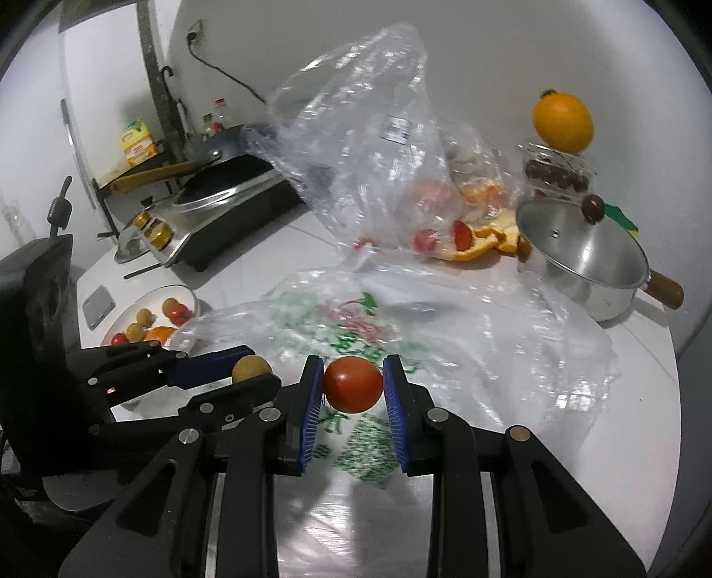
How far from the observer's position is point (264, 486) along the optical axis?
5.1cm

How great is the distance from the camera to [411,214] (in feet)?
0.927

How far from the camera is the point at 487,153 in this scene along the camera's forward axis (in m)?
0.304

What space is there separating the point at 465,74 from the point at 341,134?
31.3 centimetres

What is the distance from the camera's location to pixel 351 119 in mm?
257

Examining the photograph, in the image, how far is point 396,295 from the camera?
0.705 ft

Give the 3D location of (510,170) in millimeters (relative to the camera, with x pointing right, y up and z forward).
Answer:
(229, 175, 322)

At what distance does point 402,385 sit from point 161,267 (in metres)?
0.514

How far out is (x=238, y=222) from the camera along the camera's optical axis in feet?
1.286

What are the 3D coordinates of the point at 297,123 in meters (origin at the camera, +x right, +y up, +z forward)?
(-0.062, 0.189, 0.262)

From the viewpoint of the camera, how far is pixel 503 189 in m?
0.309

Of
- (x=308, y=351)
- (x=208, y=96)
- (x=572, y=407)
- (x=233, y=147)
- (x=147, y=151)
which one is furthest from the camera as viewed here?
(x=147, y=151)

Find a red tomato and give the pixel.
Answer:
(352, 390)

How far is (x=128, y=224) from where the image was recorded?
22.11 inches

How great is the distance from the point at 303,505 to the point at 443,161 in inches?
13.19

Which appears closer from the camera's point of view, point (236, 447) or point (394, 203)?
point (236, 447)

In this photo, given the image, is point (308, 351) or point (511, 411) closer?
point (511, 411)

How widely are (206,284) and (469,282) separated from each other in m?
0.343
